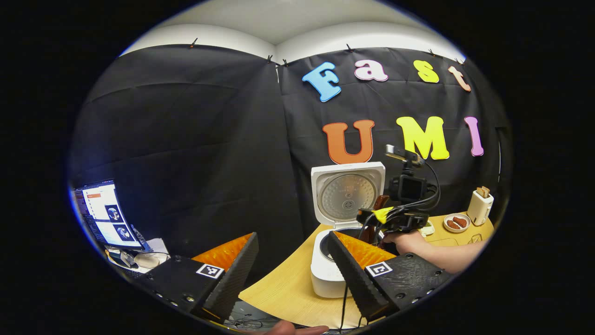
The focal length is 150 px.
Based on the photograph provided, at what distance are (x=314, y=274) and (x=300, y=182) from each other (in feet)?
2.452

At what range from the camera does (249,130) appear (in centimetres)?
75.9

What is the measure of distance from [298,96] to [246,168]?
642 millimetres

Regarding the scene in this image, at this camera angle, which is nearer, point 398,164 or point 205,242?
point 205,242

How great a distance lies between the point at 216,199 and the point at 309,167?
0.588 m

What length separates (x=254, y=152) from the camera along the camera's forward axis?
2.577ft

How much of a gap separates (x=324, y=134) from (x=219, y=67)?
793 mm

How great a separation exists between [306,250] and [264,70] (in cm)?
119.5

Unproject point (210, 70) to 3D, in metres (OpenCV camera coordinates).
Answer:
(-0.453, -0.593, 0.513)

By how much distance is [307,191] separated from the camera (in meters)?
0.956

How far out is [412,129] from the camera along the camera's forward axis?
613 mm

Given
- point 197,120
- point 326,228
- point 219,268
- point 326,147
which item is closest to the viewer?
point 219,268

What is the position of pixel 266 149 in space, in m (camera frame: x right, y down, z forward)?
(-0.175, -0.126, 0.839)

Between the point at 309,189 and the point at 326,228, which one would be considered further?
the point at 309,189

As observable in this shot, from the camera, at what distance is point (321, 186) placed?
0.430 metres

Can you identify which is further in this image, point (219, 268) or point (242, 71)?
point (242, 71)

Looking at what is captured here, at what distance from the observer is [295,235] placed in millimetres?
974

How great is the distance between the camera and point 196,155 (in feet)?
1.819

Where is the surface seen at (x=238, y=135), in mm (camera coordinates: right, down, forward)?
(-301, -197, 709)

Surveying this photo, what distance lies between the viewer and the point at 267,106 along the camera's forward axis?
0.842 metres

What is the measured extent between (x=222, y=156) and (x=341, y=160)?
2.135 feet

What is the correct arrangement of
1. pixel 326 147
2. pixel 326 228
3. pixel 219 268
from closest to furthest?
1. pixel 219 268
2. pixel 326 228
3. pixel 326 147

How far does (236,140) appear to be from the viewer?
0.704m
